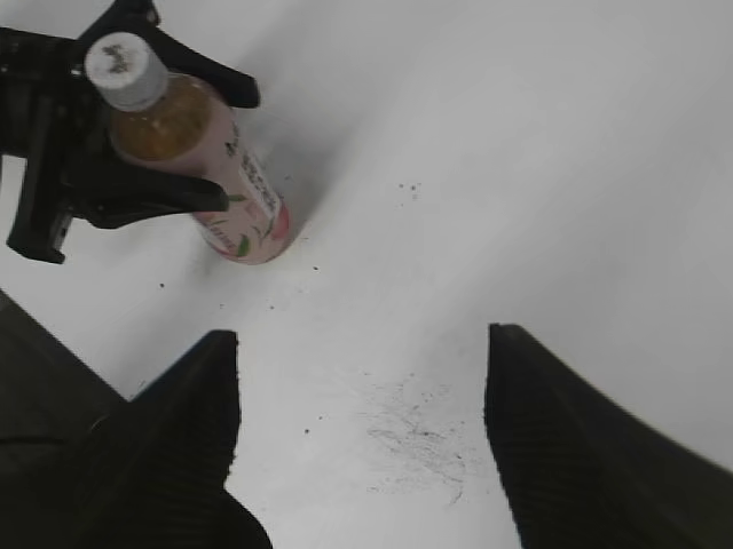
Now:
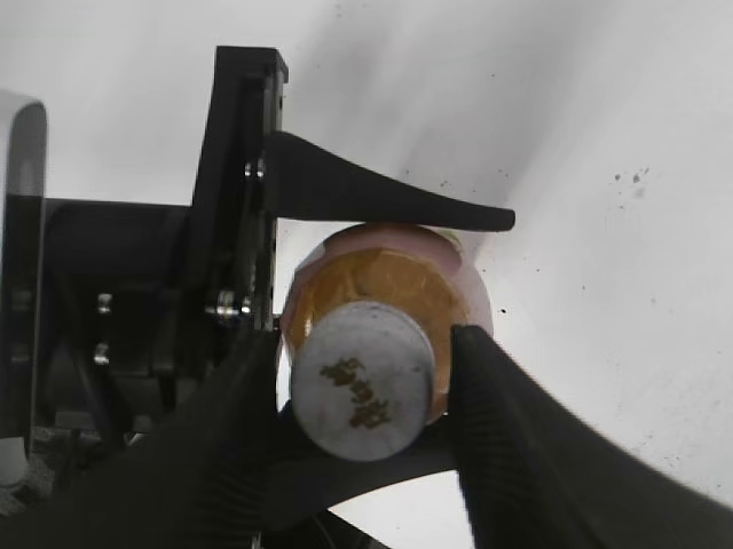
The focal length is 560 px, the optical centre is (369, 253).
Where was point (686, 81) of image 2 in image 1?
[447, 141]
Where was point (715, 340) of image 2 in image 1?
[460, 311]
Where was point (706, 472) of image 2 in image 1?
[451, 420]
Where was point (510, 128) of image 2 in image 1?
[337, 156]
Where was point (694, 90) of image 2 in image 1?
[451, 147]
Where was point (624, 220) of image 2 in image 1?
[404, 221]
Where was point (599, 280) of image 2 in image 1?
[384, 261]
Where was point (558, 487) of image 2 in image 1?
on the gripper
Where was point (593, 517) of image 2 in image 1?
on the gripper
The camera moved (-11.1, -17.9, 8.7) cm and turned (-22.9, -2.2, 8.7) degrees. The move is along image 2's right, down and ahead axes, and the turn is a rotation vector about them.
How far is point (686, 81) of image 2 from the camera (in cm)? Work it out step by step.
In image 1: (447, 141)
Lens distortion: small
Corrected for the turn = (447, 141) rotated by (22.9, 2.2, -8.7) degrees = (446, -144)
Disparity in x = 446 - 686 = -240 px
Pixels from centre = 446 - 369 = 77 px
Depth = (focal length × move right - pixels from centre × move ahead) / disparity = (560 × (-11.1) - 77 × 8.7) / (-240) = (-6216 - 669.9) / (-240) = -6885.9 / (-240) = 28.7 cm
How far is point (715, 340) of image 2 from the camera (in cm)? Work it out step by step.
In image 1: (460, 311)
Lens distortion: small
Corrected for the turn = (460, 311) rotated by (22.9, 2.2, -8.7) degrees = (477, 65)
Disparity in y = 65 - 340 = -275 px
Pixels from centre = 65 - 253 = -188 px
Depth = (focal length × move down - pixels from centre × move ahead) / disparity = (560 × (-17.9) - (-188) × 8.7) / (-275) = (-10024 - (-1635.6)) / (-275) = -8388.4 / (-275) = 30.5 cm
